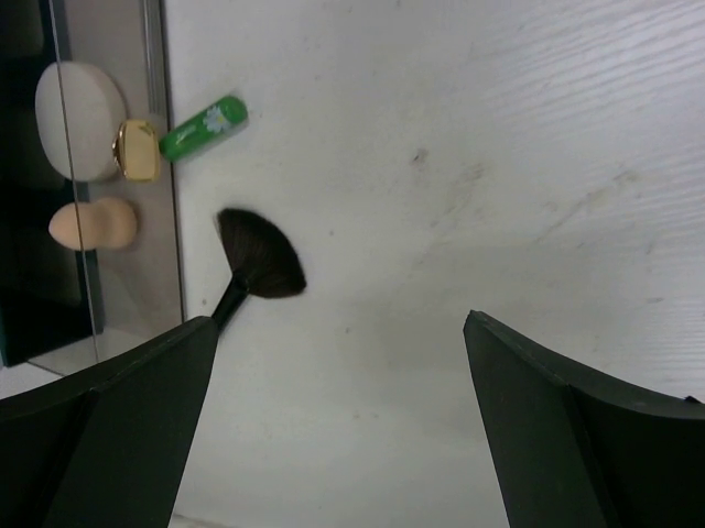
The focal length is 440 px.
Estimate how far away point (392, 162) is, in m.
0.241
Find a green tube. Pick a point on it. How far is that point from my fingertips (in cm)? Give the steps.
Where the fingertips would meet: pixel (339, 323), depth: about 14.9 cm
Green tube: pixel (216, 120), depth: about 27.0 cm
Ahead = object depth - fingertip depth = 27.0 - 14.9 = 12.1 cm
Right of the fingertips: about -8.1 cm
Down from the fingertips: about -11.1 cm
Distance = sqrt(ahead^2 + right^2 + down^2) = sqrt(12.1^2 + (-8.1)^2 + (-11.1)^2) = 18.3 cm
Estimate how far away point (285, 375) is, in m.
0.311
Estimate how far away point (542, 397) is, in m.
0.089
